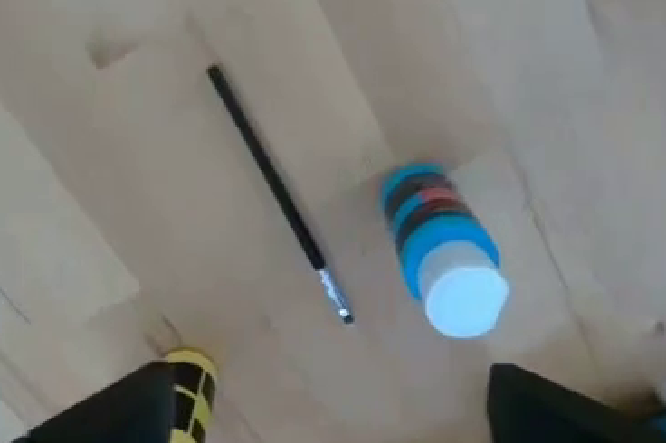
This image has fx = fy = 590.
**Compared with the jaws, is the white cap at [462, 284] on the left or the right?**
Right.

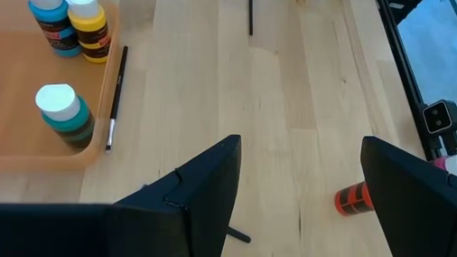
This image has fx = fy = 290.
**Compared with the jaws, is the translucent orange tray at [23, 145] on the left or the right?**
Left.

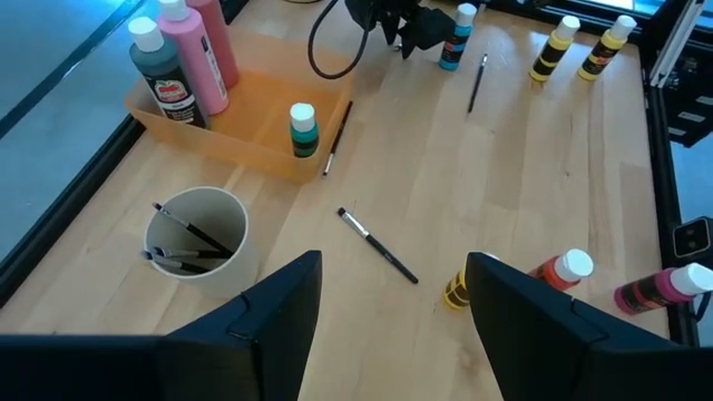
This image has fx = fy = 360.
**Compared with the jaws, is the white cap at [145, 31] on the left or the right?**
Left.

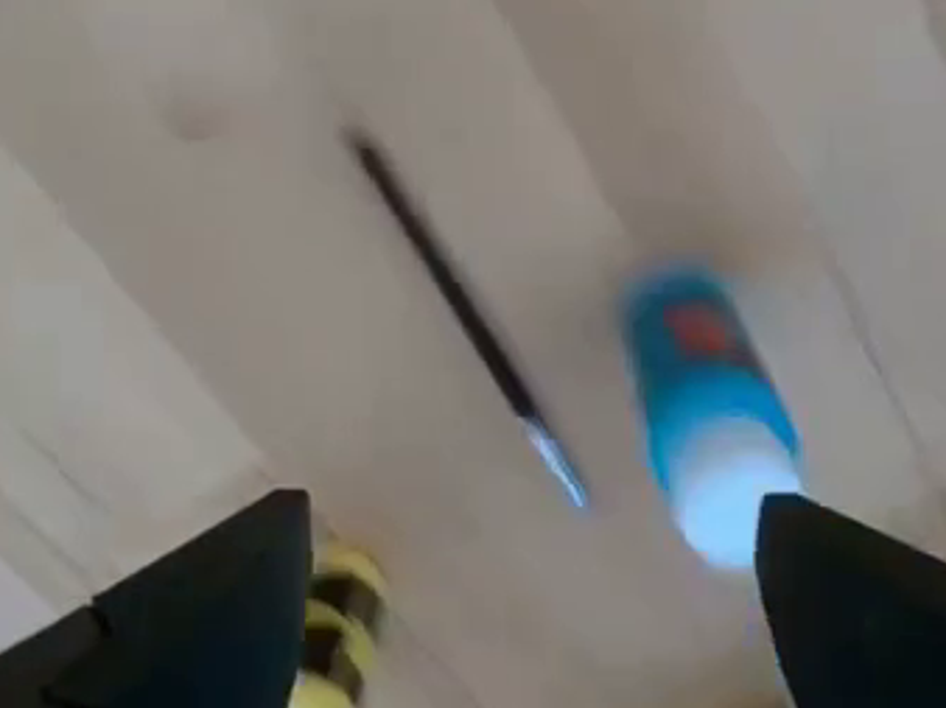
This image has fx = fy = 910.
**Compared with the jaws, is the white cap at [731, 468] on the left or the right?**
Right.

